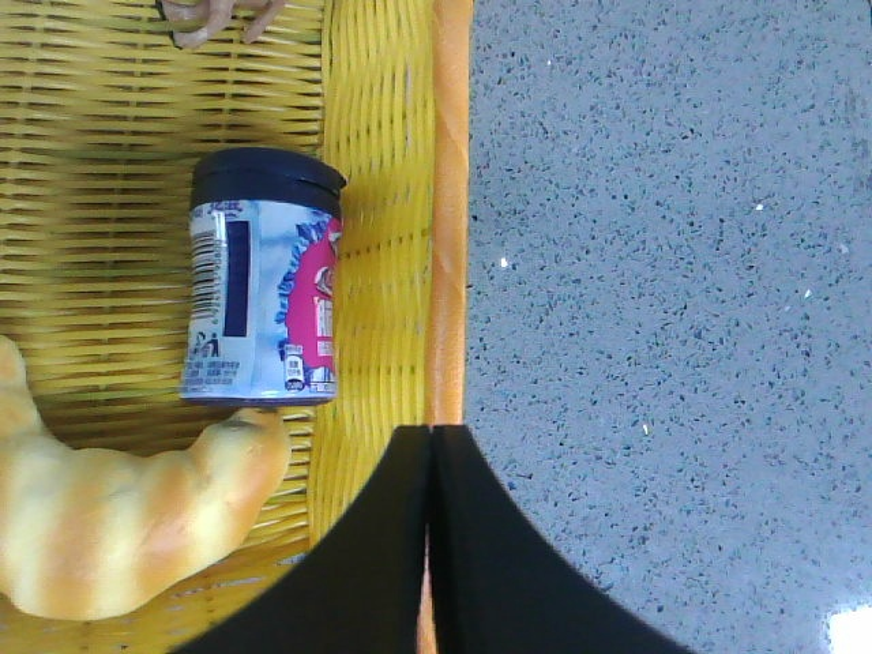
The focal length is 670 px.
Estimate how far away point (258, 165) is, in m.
0.209
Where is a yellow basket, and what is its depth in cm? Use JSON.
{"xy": [352, 82], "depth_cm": 24.8}
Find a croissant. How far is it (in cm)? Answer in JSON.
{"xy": [104, 527], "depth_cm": 19.3}
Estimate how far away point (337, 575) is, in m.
0.069
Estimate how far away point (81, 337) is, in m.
0.231
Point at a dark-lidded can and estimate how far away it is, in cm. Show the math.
Location: (265, 203)
Edge pixels: (257, 403), (267, 147)
Apparent span = √((267 − 257)² + (403 − 147)²) = 256 px
True span ≈ 7.9 cm
Distance = focal length × true span ÷ apparent span = 670 × 7.9 ÷ 256 = 20.7 cm
